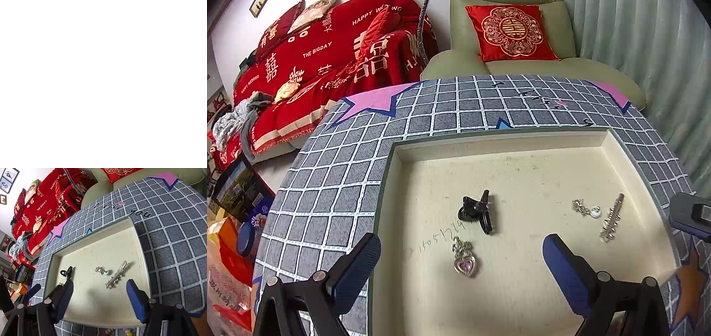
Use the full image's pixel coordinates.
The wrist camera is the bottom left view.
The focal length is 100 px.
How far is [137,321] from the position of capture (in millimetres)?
128

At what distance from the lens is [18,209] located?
4.467 feet

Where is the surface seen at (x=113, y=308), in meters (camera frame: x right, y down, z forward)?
(0.019, 0.104, 0.164)

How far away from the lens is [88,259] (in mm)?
260

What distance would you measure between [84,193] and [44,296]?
993 mm

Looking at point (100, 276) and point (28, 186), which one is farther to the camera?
point (28, 186)

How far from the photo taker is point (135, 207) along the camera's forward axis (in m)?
0.263

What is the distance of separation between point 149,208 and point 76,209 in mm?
776

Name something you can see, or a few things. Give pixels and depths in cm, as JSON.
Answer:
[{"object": "silver hair clip", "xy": [116, 275], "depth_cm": 18.9}, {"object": "white bead", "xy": [106, 272], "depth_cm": 20.7}]

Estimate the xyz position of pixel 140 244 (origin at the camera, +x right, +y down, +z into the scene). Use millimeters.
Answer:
(64, -13, 167)

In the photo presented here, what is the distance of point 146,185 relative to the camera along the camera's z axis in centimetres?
29.1

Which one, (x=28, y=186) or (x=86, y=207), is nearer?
(x=86, y=207)

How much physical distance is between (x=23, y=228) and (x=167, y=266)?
2664 millimetres

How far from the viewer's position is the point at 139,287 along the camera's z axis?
6.28 inches

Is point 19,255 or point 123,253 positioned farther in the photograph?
point 19,255

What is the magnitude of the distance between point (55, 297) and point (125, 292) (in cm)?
12.7

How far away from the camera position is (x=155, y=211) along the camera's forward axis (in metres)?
0.217

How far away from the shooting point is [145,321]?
61 mm
